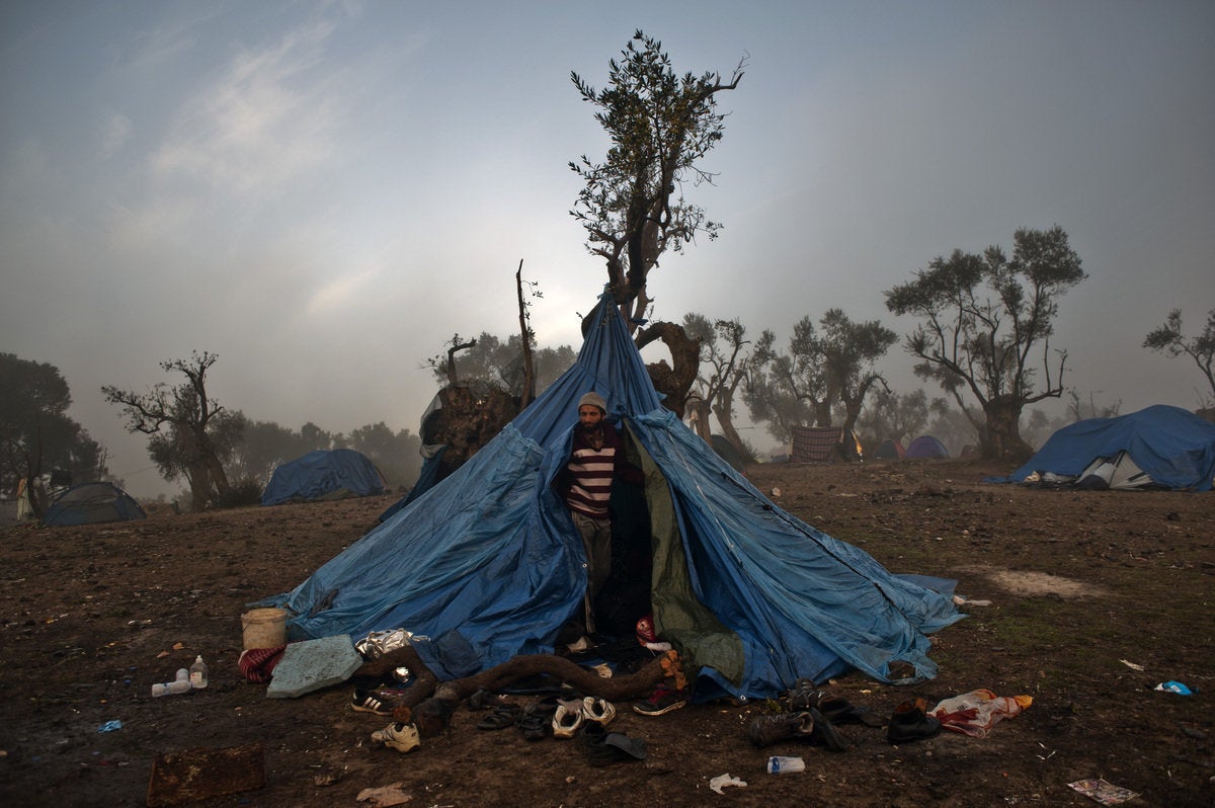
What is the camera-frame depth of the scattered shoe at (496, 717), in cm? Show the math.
Edges: (476, 728), (521, 708)
Physical span parallel to the image plane: about 29.0 cm
Apparent span = sqrt((521 - 476)^2 + (728 - 708)^2) = 49 px
Focal length: about 650 px
Depth = focal length * physical span / apparent span = 650 * 29.0 / 49 = 384.7 cm
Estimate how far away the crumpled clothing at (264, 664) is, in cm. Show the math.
Edges: (239, 657), (282, 657)
Physical span parallel to the image plane: about 31.9 cm
Apparent span = 282 - 239 = 43 px
Depth = focal length * physical span / apparent span = 650 * 31.9 / 43 = 482.2 cm
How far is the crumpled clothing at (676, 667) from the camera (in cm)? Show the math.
Edges: (669, 650), (680, 691)
Physical span parallel to the image plane: about 28.0 cm
Apparent span = sqrt((680 - 669)^2 + (691 - 650)^2) = 42 px
Depth = focal length * physical span / apparent span = 650 * 28.0 / 42 = 433.3 cm
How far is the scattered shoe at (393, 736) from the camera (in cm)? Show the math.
Edges: (370, 737), (420, 739)
Physical span parallel to the image plane: about 27.3 cm
Apparent span = sqrt((420 - 370)^2 + (739 - 737)^2) = 50 px
Depth = focal length * physical span / apparent span = 650 * 27.3 / 50 = 354.9 cm
